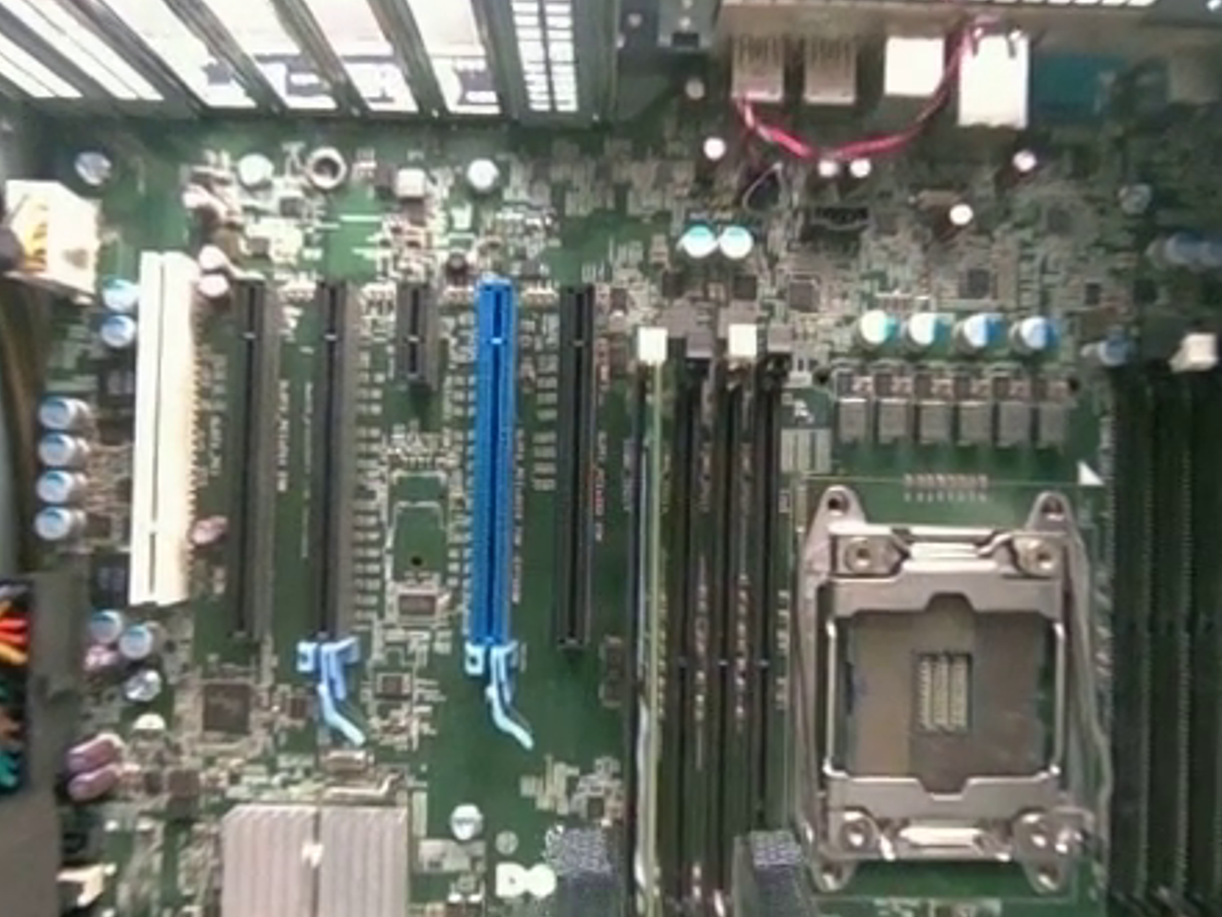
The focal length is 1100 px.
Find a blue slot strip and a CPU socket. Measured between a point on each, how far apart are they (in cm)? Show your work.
Blue slot strip: at (491, 652), depth ~ 26.7 cm
CPU socket: at (935, 660), depth ~ 27.8 cm
Difference in the image plane ~ 11.2 cm
Depth difference = 27.8 - 26.7 = 1.1 cm
Total distance = sqrt(difference in the image plane**2 + depth difference**2) = sqrt(11.2**2 + 1.1**2) = 11.3 cm
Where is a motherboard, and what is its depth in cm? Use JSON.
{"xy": [658, 486], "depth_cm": 27.7}
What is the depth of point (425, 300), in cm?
27.1
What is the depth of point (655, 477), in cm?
27.6
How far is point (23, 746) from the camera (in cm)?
25.2
